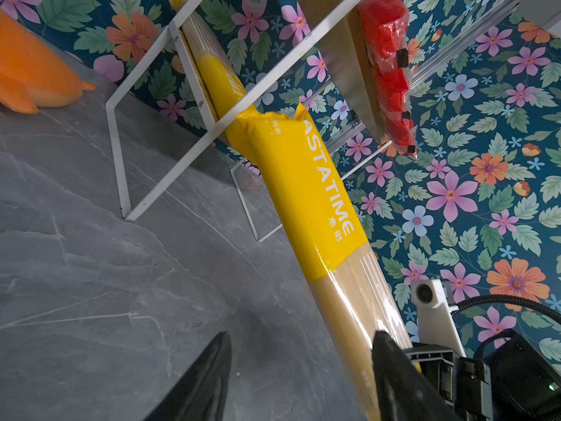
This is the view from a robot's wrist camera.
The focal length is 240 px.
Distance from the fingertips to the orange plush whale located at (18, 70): 0.343 meters.
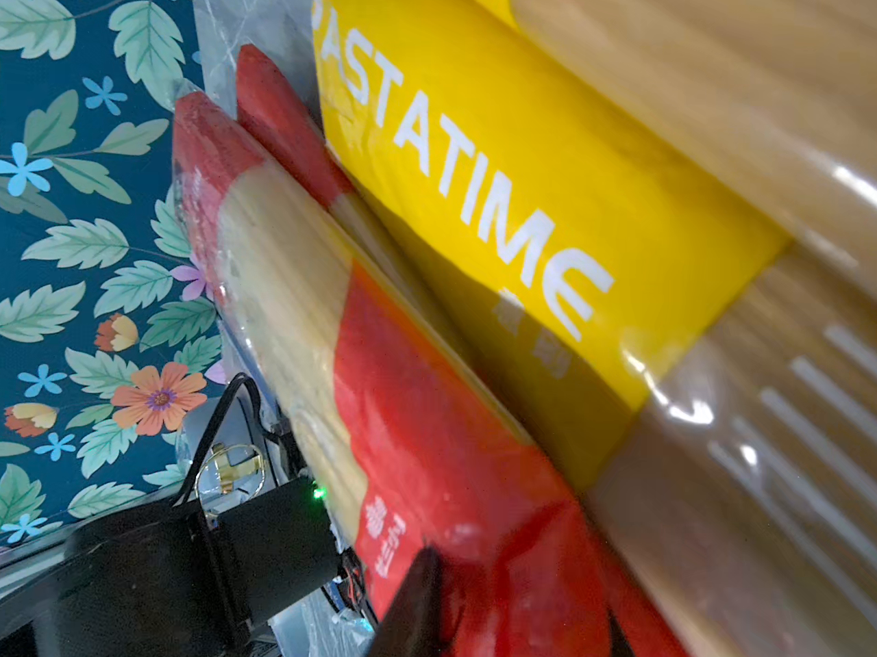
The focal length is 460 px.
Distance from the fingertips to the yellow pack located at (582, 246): 0.064 meters.
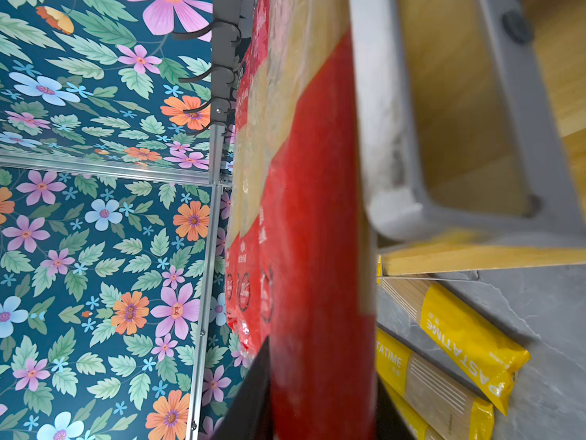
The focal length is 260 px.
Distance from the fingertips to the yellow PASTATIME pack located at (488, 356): 0.375 meters.
